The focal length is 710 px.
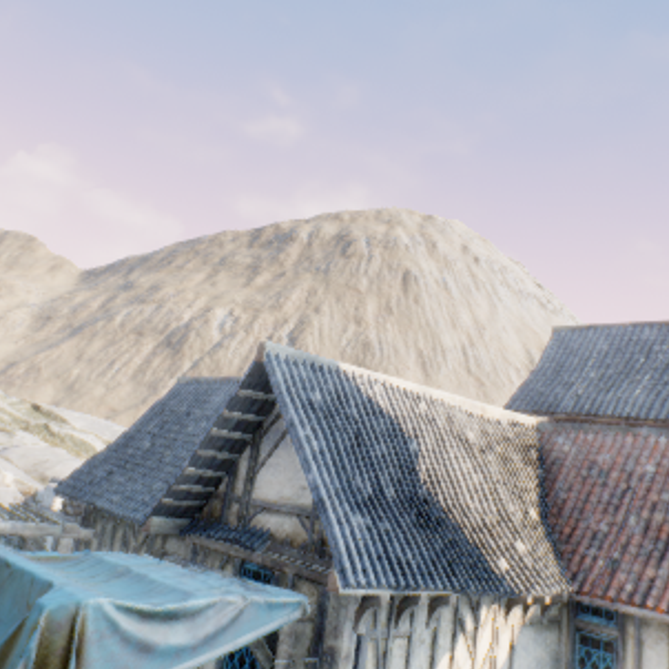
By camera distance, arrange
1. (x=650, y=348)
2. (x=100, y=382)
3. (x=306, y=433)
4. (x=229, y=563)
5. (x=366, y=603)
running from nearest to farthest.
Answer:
(x=366, y=603), (x=306, y=433), (x=229, y=563), (x=650, y=348), (x=100, y=382)

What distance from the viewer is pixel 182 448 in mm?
15797

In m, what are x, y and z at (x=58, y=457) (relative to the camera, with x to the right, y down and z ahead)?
(-9.94, 4.32, 27.27)

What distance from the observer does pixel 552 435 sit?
618 inches

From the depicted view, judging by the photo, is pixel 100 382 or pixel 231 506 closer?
pixel 231 506

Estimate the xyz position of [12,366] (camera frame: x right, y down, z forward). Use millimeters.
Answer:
(-35292, 3144, 81555)

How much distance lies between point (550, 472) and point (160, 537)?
25.4ft

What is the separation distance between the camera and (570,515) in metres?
13.7

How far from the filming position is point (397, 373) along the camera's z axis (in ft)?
260

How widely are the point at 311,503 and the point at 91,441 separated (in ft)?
79.0

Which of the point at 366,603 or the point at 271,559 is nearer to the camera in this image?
the point at 366,603

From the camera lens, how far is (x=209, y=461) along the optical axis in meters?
12.3

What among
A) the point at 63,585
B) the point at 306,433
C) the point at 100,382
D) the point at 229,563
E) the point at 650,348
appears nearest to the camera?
the point at 63,585

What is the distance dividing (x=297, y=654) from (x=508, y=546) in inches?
155

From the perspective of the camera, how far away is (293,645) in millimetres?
10196

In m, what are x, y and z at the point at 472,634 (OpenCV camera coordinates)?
(2.12, 4.43, 11.25)

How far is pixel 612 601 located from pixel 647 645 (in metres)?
0.78

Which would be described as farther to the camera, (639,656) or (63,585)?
(639,656)

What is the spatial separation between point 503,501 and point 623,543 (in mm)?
2107

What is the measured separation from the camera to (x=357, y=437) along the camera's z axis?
11.3m

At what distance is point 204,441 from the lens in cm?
1201

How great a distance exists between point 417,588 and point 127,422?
63.7 metres

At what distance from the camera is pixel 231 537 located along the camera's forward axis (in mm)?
11884
